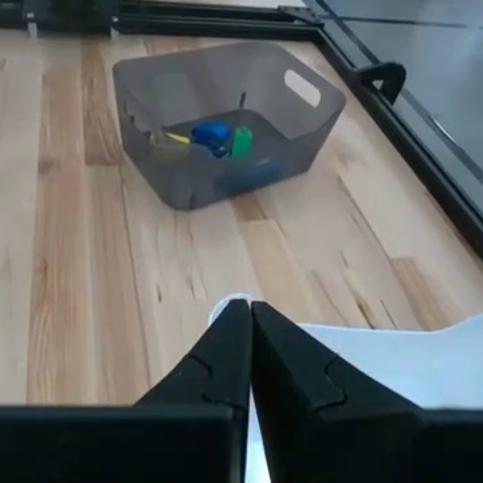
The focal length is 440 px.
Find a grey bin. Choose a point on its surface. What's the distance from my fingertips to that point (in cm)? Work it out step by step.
Where the fingertips would meet: pixel (249, 318), depth ≈ 10.9 cm
Grey bin: pixel (183, 89), depth ≈ 46.1 cm
Forward = object depth − fingertip depth = 46.1 − 10.9 = 35.2 cm
Right of the fingertips ≈ -3.6 cm
Down from the fingertips ≈ -18.2 cm
Distance = √(forward² + right² + down²) = √(35.2² + (-3.6)² + (-18.2)²) = 39.8 cm
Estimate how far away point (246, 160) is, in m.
0.38
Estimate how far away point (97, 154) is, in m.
0.43
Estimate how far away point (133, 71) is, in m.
0.41
